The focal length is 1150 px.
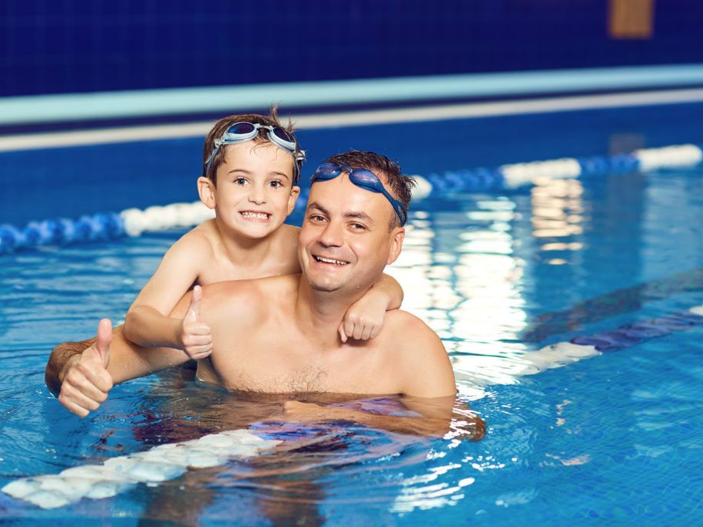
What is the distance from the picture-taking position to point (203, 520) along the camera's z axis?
2355 mm

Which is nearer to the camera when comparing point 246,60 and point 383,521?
point 383,521

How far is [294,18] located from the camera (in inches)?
467

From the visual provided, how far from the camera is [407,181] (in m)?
2.82

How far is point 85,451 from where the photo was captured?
2747mm

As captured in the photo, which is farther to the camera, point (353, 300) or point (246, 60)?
point (246, 60)

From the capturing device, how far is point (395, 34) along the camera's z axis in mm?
12668

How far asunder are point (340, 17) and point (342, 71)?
0.57m

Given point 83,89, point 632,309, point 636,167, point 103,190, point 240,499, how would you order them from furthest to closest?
point 83,89 > point 636,167 > point 103,190 > point 632,309 > point 240,499

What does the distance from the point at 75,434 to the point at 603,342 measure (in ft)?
6.08

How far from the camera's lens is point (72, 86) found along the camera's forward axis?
10.4 meters

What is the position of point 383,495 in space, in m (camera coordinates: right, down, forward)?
(0.07, 0.51, 2.54)

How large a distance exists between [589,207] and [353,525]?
15.1 ft

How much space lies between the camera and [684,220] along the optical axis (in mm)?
6181

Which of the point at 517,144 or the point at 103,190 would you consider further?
the point at 517,144

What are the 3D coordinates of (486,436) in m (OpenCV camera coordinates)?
(0.34, 0.44, 2.93)

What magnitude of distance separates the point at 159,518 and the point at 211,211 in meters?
4.06

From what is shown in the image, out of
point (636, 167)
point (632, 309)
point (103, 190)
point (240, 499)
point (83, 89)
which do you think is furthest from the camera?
point (83, 89)

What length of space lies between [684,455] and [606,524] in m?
0.51

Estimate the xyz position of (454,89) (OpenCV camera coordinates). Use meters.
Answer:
(1.15, -1.95, 12.93)

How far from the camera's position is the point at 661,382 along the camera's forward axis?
352 cm

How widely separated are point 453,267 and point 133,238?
5.50 ft

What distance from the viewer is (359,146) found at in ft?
27.8
